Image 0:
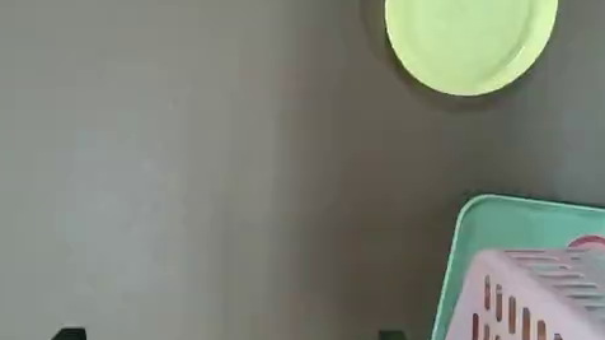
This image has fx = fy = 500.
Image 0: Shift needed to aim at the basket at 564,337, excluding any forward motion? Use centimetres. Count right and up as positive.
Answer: +19.8, -7.0
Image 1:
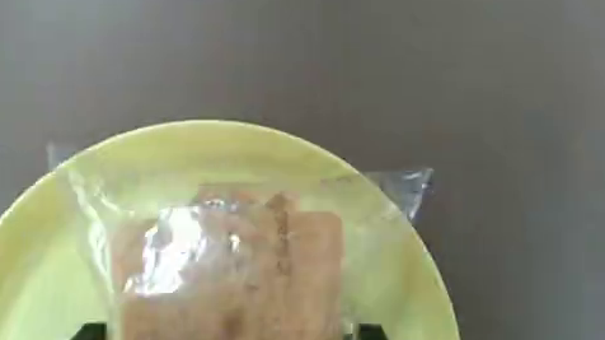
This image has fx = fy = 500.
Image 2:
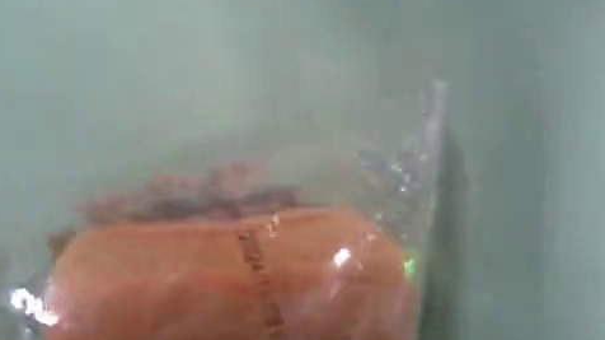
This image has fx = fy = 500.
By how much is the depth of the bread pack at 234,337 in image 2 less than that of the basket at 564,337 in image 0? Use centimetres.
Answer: 20.7
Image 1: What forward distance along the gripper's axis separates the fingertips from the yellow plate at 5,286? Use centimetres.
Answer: 2.4
